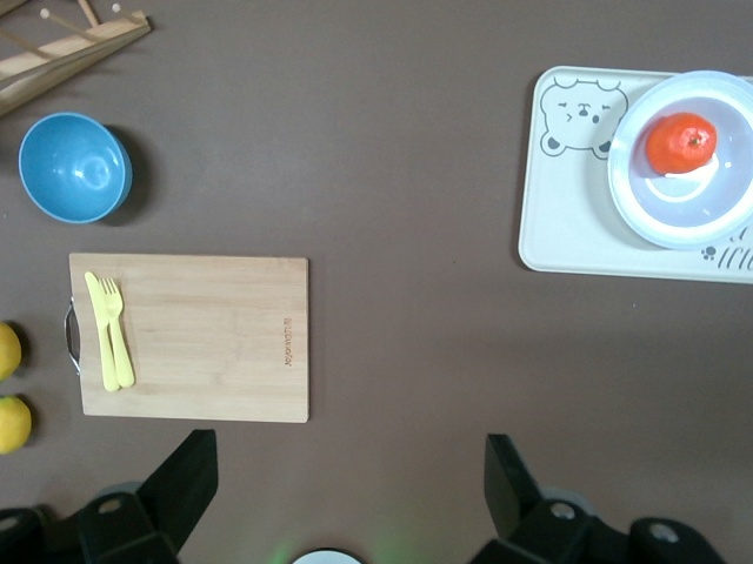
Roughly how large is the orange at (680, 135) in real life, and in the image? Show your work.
Actual size ≈ 7.3 cm
Edge pixels: (679, 113), (682, 173)
Apparent size = √((682 - 679)² + (173 - 113)²) = 60 px
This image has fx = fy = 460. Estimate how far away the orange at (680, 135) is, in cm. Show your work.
Depth = focal length × actual size / apparent size = 460 × 7.3 / 60 = 56.0 cm
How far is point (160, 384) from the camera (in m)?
0.653
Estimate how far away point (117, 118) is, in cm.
60.5
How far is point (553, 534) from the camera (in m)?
0.097
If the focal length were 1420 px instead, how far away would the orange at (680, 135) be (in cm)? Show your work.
Depth = focal length × actual size / apparent size = 1420 × 7.3 / 60 = 172.8 cm
